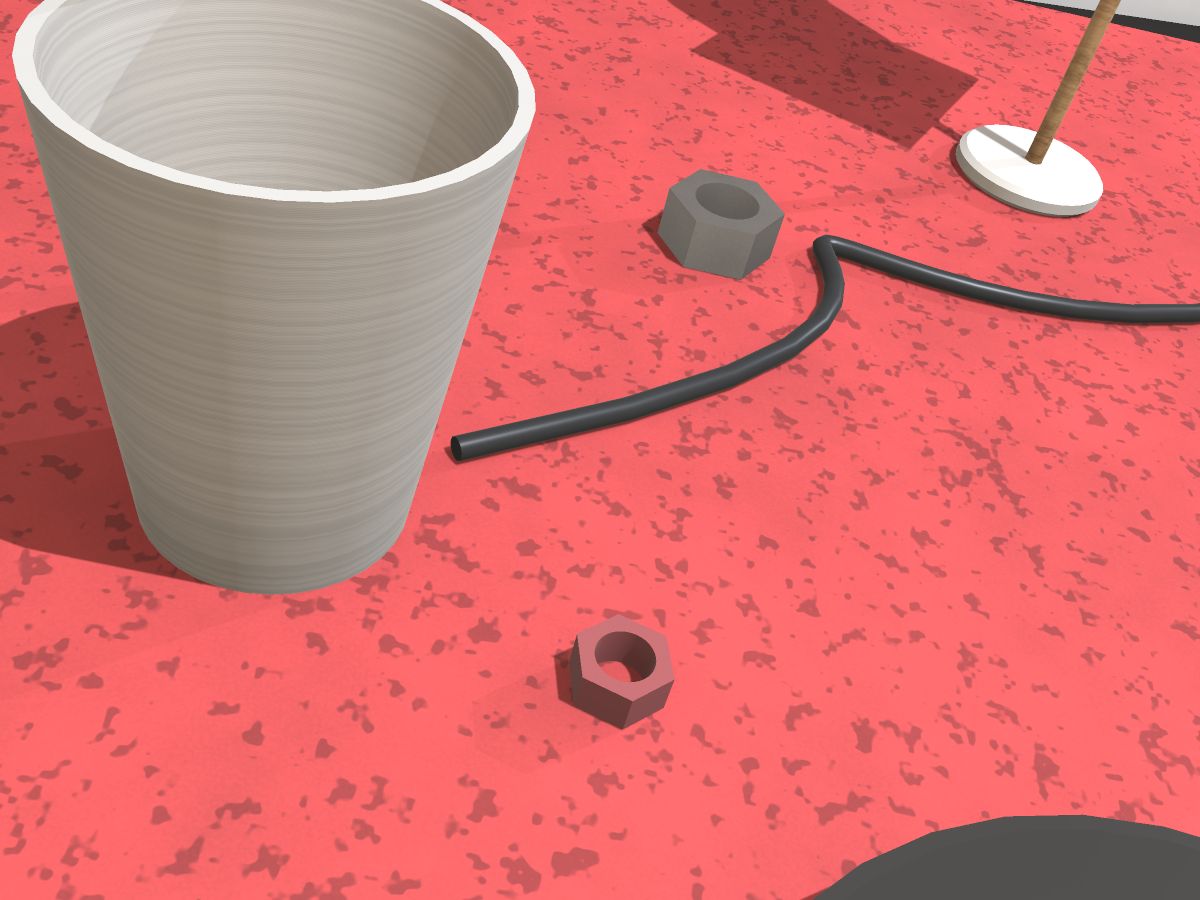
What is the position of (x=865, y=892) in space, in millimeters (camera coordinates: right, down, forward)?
(45, 75, 210)

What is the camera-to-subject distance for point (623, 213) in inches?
15.77

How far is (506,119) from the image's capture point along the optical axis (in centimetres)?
22.8

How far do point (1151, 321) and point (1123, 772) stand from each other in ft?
0.63

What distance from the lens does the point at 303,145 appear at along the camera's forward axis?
0.863 ft

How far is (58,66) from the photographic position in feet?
0.70

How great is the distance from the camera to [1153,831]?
0.23 m

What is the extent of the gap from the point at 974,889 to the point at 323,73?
0.20 m

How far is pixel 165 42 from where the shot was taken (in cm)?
23.8

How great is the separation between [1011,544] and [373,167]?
0.605ft

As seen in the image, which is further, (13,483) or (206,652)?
(13,483)

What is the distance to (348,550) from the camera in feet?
0.85

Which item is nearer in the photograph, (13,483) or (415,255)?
(415,255)

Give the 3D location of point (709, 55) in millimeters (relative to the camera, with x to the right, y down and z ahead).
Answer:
(44, -160, 502)

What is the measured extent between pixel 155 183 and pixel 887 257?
0.27 meters

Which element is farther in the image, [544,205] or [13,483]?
[544,205]

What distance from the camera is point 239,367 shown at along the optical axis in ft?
0.69
